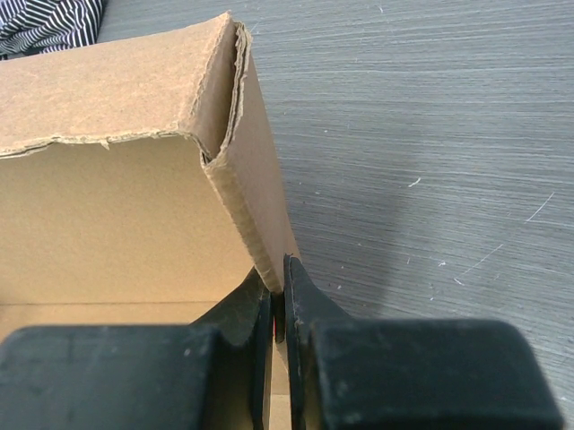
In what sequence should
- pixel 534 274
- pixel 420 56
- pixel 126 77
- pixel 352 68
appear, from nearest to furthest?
1. pixel 126 77
2. pixel 534 274
3. pixel 420 56
4. pixel 352 68

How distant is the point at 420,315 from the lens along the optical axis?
0.919ft

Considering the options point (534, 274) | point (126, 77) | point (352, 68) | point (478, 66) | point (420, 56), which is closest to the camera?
point (126, 77)

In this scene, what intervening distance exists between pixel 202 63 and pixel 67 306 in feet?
0.845

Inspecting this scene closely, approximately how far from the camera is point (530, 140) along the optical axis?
0.903 feet

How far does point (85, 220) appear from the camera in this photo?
191mm

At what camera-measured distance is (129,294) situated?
0.822 feet

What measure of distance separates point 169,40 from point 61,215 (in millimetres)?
132

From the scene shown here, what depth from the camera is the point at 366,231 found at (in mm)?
313

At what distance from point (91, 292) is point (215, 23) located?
0.726 ft

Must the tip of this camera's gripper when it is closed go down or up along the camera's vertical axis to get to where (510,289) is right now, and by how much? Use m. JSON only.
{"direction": "down", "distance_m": 0.035}

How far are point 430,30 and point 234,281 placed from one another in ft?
0.971

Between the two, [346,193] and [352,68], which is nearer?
[346,193]

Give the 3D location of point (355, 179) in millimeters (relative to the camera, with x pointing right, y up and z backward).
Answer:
(68, 37, -328)

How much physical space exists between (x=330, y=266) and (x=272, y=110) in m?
0.183

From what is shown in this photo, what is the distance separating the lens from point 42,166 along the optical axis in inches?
6.38

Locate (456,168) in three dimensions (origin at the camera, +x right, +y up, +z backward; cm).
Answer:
(14.6, 4.2, -29.3)

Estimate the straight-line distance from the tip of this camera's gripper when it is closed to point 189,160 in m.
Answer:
0.058

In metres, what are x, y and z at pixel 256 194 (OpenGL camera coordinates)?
(-0.007, 0.007, -0.095)

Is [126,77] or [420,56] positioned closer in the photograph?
[126,77]

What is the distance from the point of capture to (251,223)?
8.8 centimetres

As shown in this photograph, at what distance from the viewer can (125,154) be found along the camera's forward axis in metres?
0.153

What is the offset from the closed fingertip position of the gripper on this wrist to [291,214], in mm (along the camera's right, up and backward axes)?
(11, 22, -197)

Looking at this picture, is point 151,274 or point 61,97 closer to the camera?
point 61,97

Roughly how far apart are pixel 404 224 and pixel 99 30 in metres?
0.567

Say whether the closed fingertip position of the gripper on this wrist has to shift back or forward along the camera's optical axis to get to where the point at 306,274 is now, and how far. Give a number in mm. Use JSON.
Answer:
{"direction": "back", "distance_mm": 31}

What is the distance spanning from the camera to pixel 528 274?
10.10 inches
